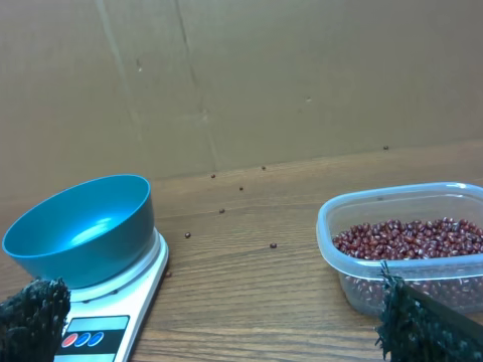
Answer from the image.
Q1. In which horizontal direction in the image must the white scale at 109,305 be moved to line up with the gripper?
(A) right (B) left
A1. A

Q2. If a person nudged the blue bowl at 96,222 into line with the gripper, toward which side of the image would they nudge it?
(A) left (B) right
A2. B

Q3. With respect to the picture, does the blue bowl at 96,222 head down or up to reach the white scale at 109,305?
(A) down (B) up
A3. A

